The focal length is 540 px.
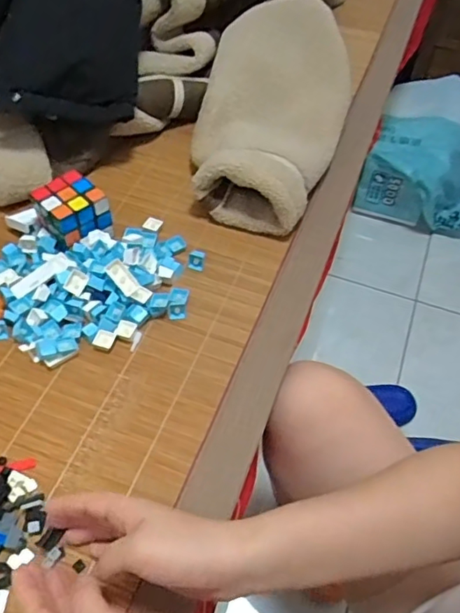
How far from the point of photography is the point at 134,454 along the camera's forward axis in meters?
0.46

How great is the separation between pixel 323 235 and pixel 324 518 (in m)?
0.37

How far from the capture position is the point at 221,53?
2.367ft

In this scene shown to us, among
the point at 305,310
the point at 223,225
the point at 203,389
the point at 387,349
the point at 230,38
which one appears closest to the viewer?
the point at 203,389

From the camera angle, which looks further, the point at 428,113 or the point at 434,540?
the point at 428,113

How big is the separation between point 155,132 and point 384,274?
0.68 metres

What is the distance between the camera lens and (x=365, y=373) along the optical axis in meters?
1.15

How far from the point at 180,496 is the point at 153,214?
33.9 cm

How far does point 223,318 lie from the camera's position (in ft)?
1.83

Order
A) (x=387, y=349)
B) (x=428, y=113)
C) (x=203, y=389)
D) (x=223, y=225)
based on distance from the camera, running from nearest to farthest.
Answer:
(x=203, y=389)
(x=223, y=225)
(x=387, y=349)
(x=428, y=113)

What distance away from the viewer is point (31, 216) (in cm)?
60.9

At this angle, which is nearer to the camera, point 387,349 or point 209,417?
point 209,417

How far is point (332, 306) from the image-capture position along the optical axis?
1.19 metres

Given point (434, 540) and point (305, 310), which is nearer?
point (434, 540)

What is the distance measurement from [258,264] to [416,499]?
0.32 meters

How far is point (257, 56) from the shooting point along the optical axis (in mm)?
737

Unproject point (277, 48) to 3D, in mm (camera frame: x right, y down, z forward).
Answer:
(64, -346, 745)

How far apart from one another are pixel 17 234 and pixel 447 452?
504 millimetres

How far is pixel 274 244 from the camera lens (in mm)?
625

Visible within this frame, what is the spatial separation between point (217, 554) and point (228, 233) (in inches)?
15.35

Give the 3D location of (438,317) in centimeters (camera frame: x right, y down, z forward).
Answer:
(46.0, 2.4, 117.9)

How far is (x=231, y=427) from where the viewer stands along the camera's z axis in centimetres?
48.4

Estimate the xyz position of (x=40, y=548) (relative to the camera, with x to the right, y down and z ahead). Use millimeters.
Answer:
(-148, 189, 411)
